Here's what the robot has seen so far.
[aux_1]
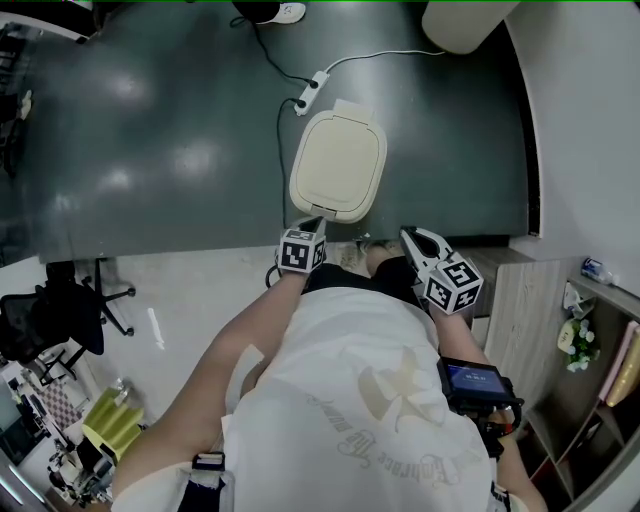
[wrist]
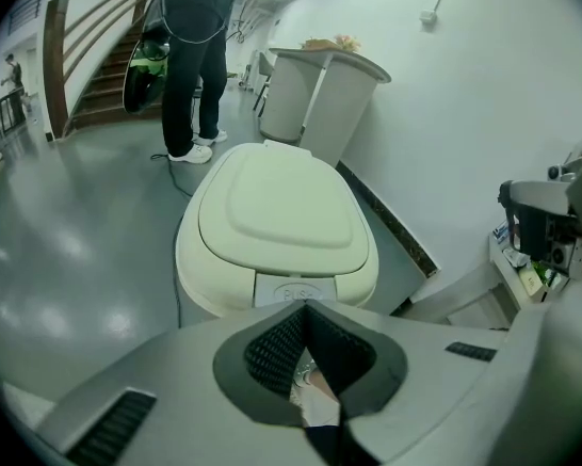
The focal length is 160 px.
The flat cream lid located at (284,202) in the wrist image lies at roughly 0.176 m from the camera.
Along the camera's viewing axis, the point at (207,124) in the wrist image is 0.880 m out.
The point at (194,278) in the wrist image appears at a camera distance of 0.111 m.
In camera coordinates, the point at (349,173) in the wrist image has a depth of 1.197 m.
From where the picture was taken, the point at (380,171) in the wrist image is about 0.953 m away.
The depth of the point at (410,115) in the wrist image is 0.656 m.
